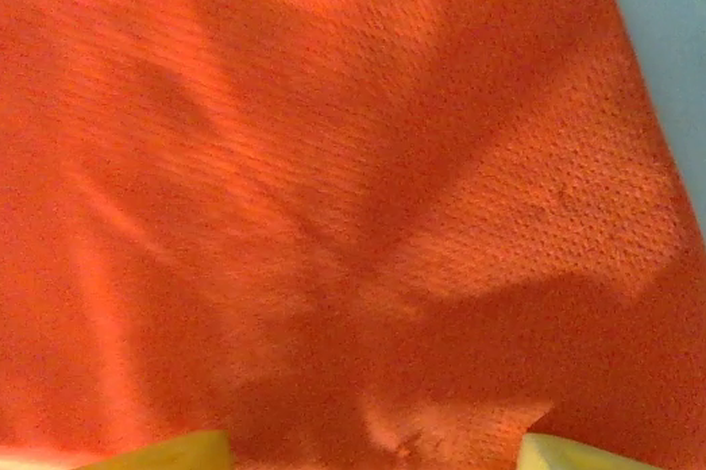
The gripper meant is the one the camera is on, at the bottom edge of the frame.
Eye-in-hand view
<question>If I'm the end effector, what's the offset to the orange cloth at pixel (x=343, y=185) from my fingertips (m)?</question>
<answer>0.006m to the left, 0.045m up, 0.014m forward</answer>
